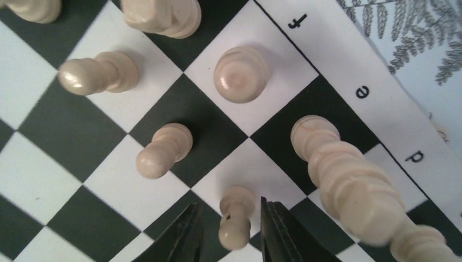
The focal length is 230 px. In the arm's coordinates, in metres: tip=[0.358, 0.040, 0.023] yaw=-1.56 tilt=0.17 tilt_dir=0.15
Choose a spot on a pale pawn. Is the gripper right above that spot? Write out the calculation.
Pale pawn: at (89, 76)
Spot straight below the gripper: (236, 216)
Gap right in the image: about -0.043 m
Gap up in the image: about 0.057 m
Image right, in the arm's axes = (cos(yaw), sin(yaw)) = (cos(-1.56), sin(-1.56)) = (0.011, -1.000)
Image up, in the arm's axes = (-sin(yaw), cos(yaw)) = (1.000, 0.011)
Move = gap right * image right + gap up * image up = -0.043 * (0.011, -1.000) + 0.057 * (1.000, 0.011) = (0.057, 0.044) m
New position = tip + move = (0.358, 0.040) + (0.057, 0.044) = (0.415, 0.084) m
Length of the move = sqrt(0.057^2 + 0.044^2) = 0.072 m
Lined up (within 0.02 m)? 0.072 >= 0.02, so no
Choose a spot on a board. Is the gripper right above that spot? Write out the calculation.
Board: at (85, 213)
Spot straight below the gripper: (236, 216)
Gap right in the image: about -0.077 m
Gap up in the image: about -0.010 m
Image right, in the arm's axes = (cos(yaw), sin(yaw)) = (cos(-1.56), sin(-1.56)) = (0.011, -1.000)
Image up, in the arm's axes = (-sin(yaw), cos(yaw)) = (1.000, 0.011)
Move = gap right * image right + gap up * image up = -0.077 * (0.011, -1.000) + (-0.010) * (1.000, 0.011) = (-0.011, 0.077) m
New position = tip + move = (0.358, 0.040) + (-0.011, 0.077) = (0.347, 0.117) m
Length of the move = sqrt((-0.011)^2 + 0.077^2) = 0.078 m
Lined up (within 0.02 m)? 0.078 >= 0.02, so no
